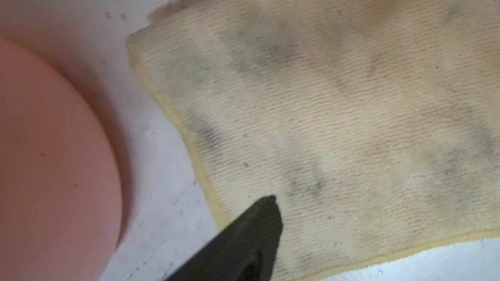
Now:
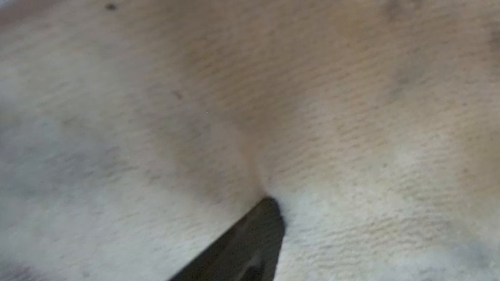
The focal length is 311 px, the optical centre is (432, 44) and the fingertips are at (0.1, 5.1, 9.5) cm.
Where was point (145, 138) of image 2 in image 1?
[314, 39]
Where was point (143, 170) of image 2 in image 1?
[307, 59]
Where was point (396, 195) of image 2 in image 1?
[441, 89]
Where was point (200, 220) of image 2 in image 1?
[324, 99]
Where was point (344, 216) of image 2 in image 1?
[408, 103]
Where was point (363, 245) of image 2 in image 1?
[417, 123]
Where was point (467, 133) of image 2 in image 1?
[484, 48]
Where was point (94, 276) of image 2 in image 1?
[249, 138]
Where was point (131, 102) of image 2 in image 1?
[314, 16]
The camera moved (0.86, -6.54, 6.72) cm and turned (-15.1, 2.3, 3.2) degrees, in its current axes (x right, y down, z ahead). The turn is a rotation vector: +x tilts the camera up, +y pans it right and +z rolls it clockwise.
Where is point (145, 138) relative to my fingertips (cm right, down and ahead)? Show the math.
Match in image 1: (314, 39)
Lens distortion: small
Without the rotation = (314, 39) rotated by (15.1, -2.3, -3.2) degrees = (292, -39)
Shift in y = -39 - 138 = -177 px
Pixels from centre = -39 - 44 = -83 px
Depth = (focal length × move down - pixels from centre × move ahead) / shift = (311 × (-6.54) - (-83) × 6.72) / (-177) = (-2033.94 - (-557.76)) / (-177) = -1476.18 / (-177) = 8.3 cm
Right of the camera = (x - centre x) × depth / focal length = (145 - 432) × 8.3 / 311 = -7.7 cm
Down from the camera = (y - centre y) × depth / focal length = (138 - 44) × 8.3 / 311 = 2.5 cm
From the fingertips = (right, down, depth) - fingertips = (-7.7, 2.5, 8.3) - (0.1, 5.1, 9.5) = (-7.8, -2.6, -1.2) cm
If I closed now, would that point be between the fingertips? no
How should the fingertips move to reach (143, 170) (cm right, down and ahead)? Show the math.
Match in image 1: (307, 59)
Lens distortion: small
Without the rotation = (307, 59) rotated by (15.1, -2.3, -3.2) degrees = (288, -17)
Shift in y = -17 - 170 = -187 px
Pixels from centre = -17 - 44 = -61 px
Depth = (focal length × move down - pixels from centre × move ahead) / shift = (311 × (-6.54) - (-61) × 6.72) / (-187) = (-2033.94 - (-409.92)) / (-187) = -1624.02 / (-187) = 8.7 cm
Right of the camera ≈ -8.1 cm
Down from the camera ≈ 3.3 cm
From the fingertips = (right, down, depth) - fingertips = (-8.1, 3.3, 8.7) - (0.1, 5.1, 9.5) = (-8.2, -1.8, -0.8) cm
If I closed now, would that point be between the fingertips? no
